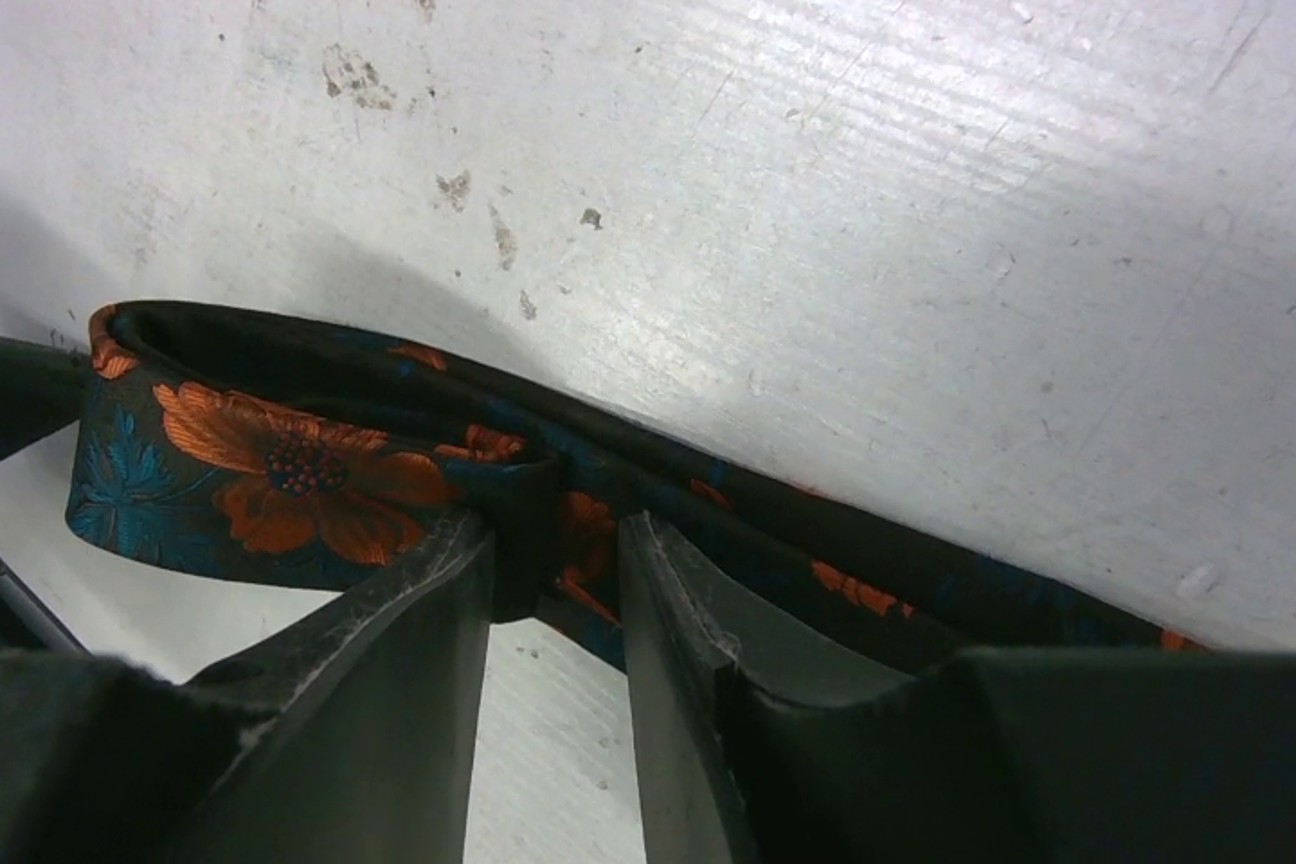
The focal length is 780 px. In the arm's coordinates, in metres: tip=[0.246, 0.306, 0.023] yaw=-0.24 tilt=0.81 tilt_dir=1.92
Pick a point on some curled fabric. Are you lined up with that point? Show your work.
Curled fabric: at (287, 436)
Spot straight below the gripper: (554, 526)
Offset right in the image ≈ -0.040 m
Offset up in the image ≈ 0.019 m
Image right, in the arm's axes = (cos(yaw), sin(yaw)) = (cos(-0.24), sin(-0.24)) = (0.971, -0.238)
Image up, in the arm's axes = (-sin(yaw), cos(yaw)) = (0.238, 0.971)
Move = offset right × image right + offset up × image up = -0.040 × (0.971, -0.238) + 0.019 × (0.238, 0.971) = (-0.034, 0.028) m
Goal = tip + move = (0.246, 0.306) + (-0.034, 0.028) = (0.212, 0.334) m
Length of the move = √((-0.034)² + 0.028²) = 0.044 m
Lined up (within 0.02 m)? 0.044 ≥ 0.02, so no
